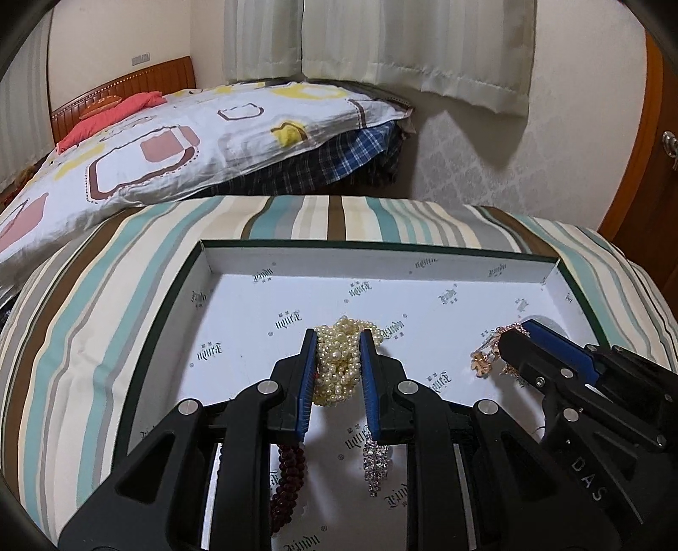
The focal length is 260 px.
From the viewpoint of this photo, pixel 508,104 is 46 cm away.
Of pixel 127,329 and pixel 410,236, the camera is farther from pixel 410,236.
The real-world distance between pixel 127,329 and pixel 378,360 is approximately 19 cm.
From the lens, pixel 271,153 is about 50 cm away.
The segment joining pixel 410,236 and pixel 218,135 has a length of 48 cm.
